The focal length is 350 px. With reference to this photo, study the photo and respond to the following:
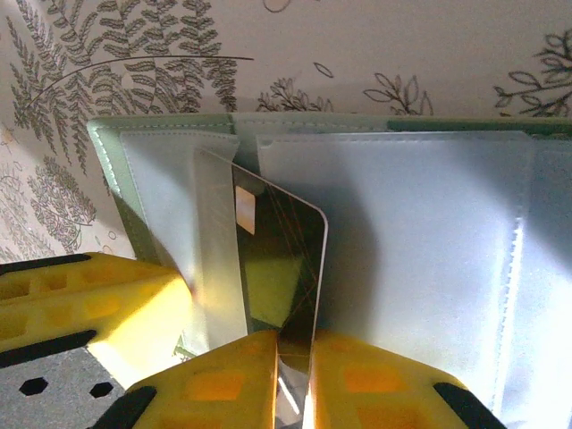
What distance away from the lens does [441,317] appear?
0.265 ft

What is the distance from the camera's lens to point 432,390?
61 millimetres

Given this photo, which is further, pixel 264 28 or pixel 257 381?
pixel 264 28

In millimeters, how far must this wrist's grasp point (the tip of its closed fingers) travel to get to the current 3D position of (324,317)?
12

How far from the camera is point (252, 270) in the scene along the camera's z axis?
0.329 ft

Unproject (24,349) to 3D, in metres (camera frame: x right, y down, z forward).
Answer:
(-0.069, 0.035, 0.091)

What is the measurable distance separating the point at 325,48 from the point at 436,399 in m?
0.075

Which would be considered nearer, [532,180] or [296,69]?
[532,180]

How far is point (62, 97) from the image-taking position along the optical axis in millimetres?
150

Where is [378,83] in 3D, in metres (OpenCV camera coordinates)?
(0.020, -0.029, 0.076)

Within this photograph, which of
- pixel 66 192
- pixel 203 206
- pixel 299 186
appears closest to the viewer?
pixel 299 186

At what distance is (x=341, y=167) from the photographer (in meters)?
0.079

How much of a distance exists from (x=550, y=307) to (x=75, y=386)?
0.120 metres

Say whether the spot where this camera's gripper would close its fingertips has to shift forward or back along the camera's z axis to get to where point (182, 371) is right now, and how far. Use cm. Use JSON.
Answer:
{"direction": "back", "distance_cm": 2.4}

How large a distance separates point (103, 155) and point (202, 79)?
0.050 metres

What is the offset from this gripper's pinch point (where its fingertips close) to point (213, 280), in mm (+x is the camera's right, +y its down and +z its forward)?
(-27, -13, 26)

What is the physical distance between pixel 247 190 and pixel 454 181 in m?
0.049

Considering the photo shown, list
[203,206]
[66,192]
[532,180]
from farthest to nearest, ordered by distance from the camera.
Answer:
1. [66,192]
2. [203,206]
3. [532,180]

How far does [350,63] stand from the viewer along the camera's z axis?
0.078 m

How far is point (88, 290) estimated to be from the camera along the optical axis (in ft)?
0.371

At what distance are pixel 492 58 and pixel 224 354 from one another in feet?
0.261

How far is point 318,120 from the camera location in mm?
84

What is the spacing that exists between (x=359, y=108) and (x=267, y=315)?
6.1 cm

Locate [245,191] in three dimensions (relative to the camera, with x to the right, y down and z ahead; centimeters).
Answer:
(-1.1, -0.6, 9.2)

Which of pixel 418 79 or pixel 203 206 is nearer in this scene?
pixel 418 79

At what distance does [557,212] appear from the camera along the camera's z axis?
0.064 metres

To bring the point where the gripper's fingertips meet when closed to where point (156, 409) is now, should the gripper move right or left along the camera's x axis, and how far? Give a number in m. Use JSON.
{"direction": "left", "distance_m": 0.023}
